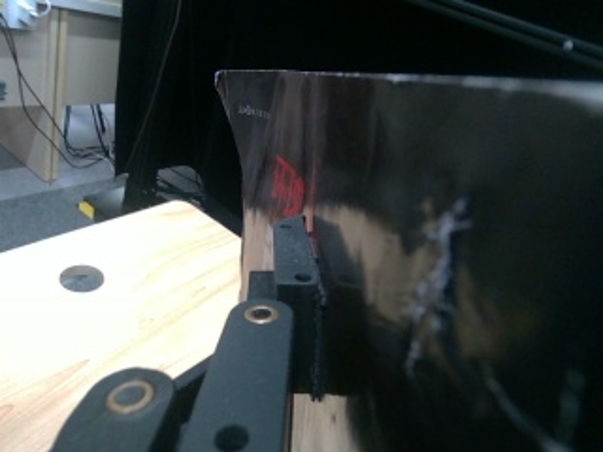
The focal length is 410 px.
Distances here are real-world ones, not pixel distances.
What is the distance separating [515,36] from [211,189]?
3.935 ft

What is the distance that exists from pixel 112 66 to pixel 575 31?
1530mm

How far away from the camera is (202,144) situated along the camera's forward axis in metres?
1.734

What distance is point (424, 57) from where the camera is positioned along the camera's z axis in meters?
1.168

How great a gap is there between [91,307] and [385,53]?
3.653ft

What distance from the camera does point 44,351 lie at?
37.5cm

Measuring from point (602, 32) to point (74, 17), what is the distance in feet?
5.050

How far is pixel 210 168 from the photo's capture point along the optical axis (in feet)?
5.640

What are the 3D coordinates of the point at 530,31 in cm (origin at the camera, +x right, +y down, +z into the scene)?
(51.5, -44.1, 95.5)

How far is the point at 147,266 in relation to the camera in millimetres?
527

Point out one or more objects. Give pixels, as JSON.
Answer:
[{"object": "glossy cover", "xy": [477, 262]}]

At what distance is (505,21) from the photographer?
0.975 metres

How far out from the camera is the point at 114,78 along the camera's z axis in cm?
162.7

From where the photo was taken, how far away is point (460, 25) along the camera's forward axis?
1.083m

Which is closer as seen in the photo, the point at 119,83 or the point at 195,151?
the point at 119,83

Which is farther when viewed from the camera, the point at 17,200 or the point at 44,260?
the point at 17,200

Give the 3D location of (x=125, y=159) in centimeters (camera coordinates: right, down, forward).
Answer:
(-69.2, -26.2, 155.8)

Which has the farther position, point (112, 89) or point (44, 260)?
point (112, 89)
